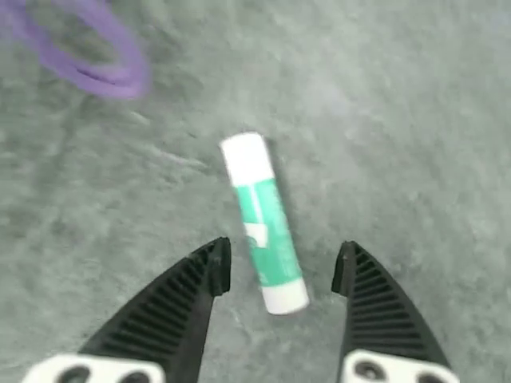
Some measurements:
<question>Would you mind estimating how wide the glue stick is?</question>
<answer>2.0 cm.</answer>
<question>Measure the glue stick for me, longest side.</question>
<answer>8.6 cm.</answer>
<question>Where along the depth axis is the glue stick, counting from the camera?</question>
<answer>16.9 cm.</answer>
